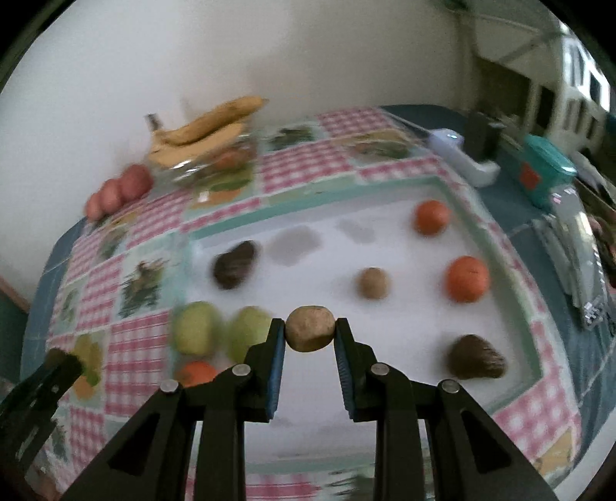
What is the distance between the camera and the white tray at (404, 339) (m)?

0.170

In the actual world, the small tan kiwi at (310, 328) is how far from the dark avocado at (234, 265) (m)?

0.121

Compare the depth of the dark avocado at (234, 265) and the small tan kiwi at (310, 328). Which is farther?

dark avocado

Could you tell me how far apart the spot at pixel (198, 131) and the spot at pixel (200, 295) really are (m)?

0.280

the depth at the spot at pixel (200, 295) (m)?

0.229

